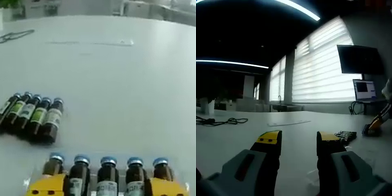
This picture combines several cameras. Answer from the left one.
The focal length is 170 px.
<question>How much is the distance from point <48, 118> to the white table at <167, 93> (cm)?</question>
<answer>About 18.8 cm.</answer>
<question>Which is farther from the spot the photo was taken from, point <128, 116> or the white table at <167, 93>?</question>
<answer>The more distant is the white table at <167, 93>.</answer>
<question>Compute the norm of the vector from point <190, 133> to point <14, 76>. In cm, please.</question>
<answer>It comes to 33.4 cm.</answer>
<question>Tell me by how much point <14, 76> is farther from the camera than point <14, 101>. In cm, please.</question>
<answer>10.1 cm more distance.</answer>
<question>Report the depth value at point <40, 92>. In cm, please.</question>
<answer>Somewhere near 26.3 cm.</answer>
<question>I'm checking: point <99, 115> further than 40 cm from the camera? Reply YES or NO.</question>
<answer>NO</answer>
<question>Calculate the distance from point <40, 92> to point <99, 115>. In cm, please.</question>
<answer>They're about 11.2 cm apart.</answer>
